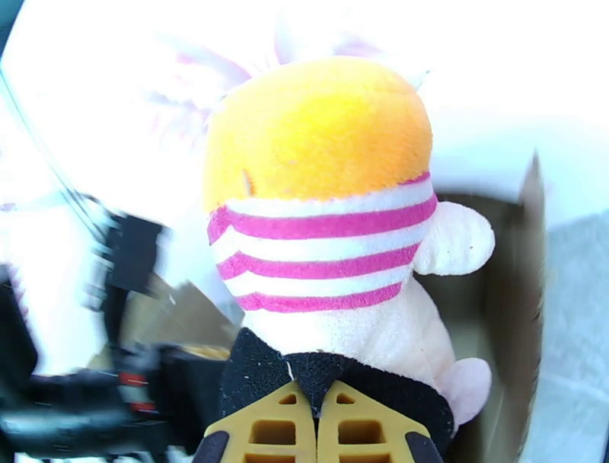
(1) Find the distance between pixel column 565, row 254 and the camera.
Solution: Around 36.8 cm
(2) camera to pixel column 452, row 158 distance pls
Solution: Around 40.0 cm
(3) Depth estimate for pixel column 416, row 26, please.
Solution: Around 30.2 cm
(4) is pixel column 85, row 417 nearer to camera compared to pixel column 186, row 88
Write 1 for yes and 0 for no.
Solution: 1
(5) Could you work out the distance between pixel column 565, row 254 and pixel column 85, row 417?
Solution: Around 57.1 cm
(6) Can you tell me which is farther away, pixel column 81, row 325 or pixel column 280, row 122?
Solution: Pixel column 81, row 325
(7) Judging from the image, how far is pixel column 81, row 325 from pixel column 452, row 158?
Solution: Around 83.6 cm
